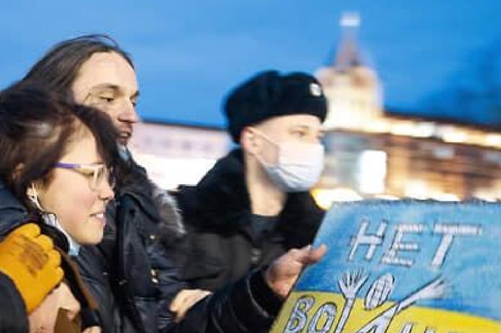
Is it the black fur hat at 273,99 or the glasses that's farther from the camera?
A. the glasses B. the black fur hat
B
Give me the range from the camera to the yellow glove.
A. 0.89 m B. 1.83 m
B
